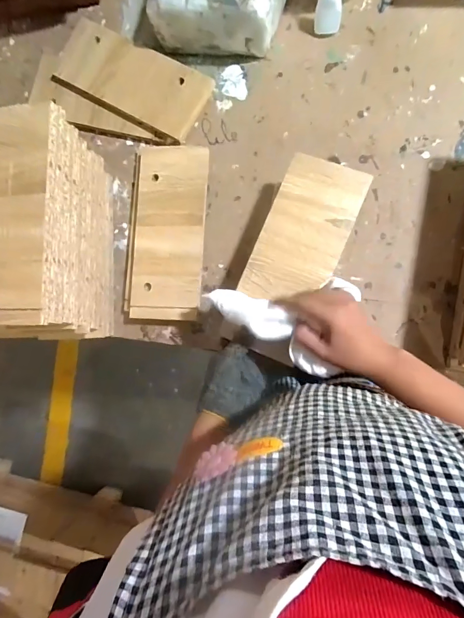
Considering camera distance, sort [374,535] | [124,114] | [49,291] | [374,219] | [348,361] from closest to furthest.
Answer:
[374,535]
[348,361]
[49,291]
[374,219]
[124,114]

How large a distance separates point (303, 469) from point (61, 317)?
390 mm

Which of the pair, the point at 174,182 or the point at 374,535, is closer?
the point at 374,535

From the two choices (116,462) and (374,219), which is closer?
(374,219)

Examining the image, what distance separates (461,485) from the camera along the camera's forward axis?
0.735ft

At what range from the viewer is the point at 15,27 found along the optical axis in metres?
0.704

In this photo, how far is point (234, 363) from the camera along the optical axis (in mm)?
489

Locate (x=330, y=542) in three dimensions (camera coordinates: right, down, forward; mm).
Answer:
(53, 125, 190)

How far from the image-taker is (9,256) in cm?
47.1

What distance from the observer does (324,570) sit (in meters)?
0.175

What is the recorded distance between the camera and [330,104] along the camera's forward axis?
607 millimetres

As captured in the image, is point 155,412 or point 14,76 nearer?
point 14,76

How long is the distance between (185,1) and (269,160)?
0.888 ft

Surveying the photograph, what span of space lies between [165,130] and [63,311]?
36.9cm

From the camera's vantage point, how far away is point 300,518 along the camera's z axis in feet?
0.687

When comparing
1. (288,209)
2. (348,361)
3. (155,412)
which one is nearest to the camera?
(348,361)

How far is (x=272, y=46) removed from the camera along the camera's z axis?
0.630 m

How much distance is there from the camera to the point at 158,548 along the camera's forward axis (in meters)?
0.249

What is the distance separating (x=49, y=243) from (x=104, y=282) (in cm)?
15.7

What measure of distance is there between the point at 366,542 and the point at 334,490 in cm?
3.5

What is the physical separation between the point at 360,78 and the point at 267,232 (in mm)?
329

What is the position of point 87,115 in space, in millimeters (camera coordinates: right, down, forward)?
(-271, -362, 665)

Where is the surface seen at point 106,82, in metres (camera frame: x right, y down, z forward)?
(-0.229, -0.414, 0.648)
